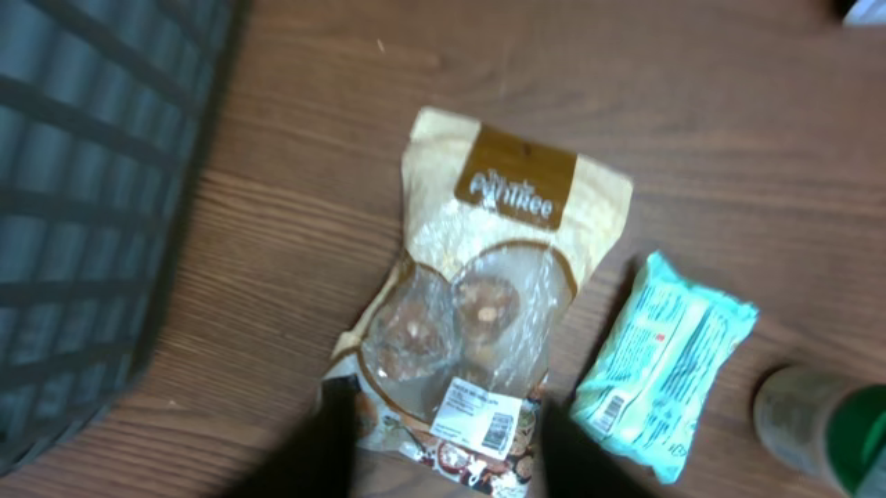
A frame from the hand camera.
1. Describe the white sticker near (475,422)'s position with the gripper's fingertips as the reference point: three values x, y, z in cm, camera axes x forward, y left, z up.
(17.3, -1.9, -6.9)
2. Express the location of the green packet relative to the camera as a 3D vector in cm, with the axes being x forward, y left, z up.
(27.7, -14.9, -4.6)
